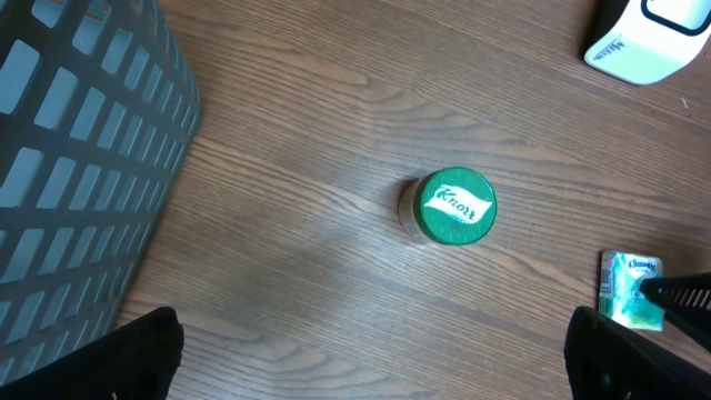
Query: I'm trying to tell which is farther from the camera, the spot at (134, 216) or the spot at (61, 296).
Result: The spot at (134, 216).
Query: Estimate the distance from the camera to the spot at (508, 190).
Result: Approximately 0.390 meters.
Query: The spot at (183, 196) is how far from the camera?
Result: Approximately 0.358 meters.
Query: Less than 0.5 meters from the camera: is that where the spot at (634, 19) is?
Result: Yes.
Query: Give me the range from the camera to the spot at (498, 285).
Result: Approximately 0.381 meters.
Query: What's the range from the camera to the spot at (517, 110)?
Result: Approximately 0.398 meters.
